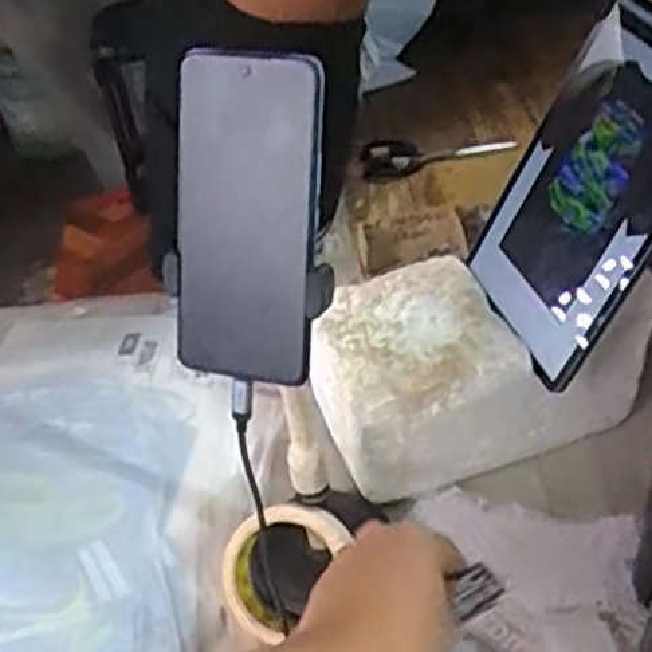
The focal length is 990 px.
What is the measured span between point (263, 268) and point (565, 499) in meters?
0.362

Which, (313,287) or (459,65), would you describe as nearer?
(313,287)

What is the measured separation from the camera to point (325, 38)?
3.318ft

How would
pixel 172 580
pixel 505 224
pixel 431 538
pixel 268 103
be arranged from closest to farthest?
pixel 268 103
pixel 431 538
pixel 172 580
pixel 505 224

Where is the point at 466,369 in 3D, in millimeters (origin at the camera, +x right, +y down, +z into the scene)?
(101, 31, 712)

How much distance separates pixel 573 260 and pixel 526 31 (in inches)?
28.98

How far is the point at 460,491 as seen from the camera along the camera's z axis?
0.774 meters

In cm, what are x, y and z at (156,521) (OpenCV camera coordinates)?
(-12.9, 14.9, 75.6)

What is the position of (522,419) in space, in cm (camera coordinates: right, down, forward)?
(15.0, 7.1, 75.6)

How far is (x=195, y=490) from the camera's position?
0.784 meters

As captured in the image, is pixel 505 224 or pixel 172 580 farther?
pixel 505 224

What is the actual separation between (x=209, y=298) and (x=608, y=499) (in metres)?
0.380

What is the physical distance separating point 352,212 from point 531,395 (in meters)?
0.434

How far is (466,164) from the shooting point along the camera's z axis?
1.161 metres

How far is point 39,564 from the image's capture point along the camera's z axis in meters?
0.717

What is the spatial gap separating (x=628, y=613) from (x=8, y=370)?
1.871 ft

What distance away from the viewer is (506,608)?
0.681 metres

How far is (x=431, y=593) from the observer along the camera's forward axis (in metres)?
0.523

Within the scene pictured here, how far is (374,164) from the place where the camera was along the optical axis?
1.196 metres

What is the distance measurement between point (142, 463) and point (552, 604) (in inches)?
13.35

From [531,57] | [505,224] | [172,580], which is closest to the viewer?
[172,580]

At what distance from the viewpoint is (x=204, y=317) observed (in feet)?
1.730

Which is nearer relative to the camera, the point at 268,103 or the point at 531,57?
the point at 268,103
